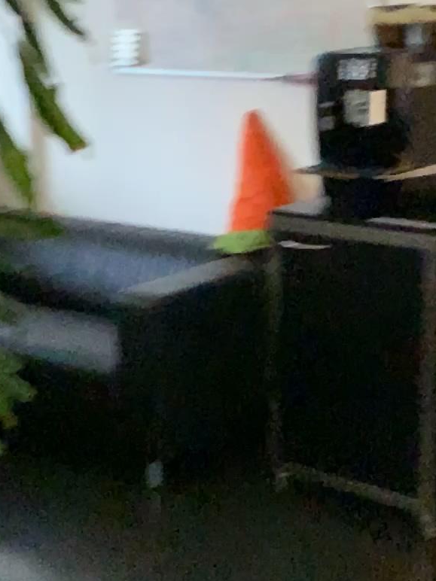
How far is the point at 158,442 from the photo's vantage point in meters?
3.74

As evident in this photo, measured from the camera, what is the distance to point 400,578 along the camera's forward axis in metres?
3.22

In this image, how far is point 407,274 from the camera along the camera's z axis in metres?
3.26

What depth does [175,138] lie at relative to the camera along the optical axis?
4443 millimetres

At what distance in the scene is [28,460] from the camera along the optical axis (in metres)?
3.99

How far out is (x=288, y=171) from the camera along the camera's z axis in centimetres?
413

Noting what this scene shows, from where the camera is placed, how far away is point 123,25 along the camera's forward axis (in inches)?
175

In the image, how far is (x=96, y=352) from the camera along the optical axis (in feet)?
12.1

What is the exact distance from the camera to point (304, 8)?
3.97 meters
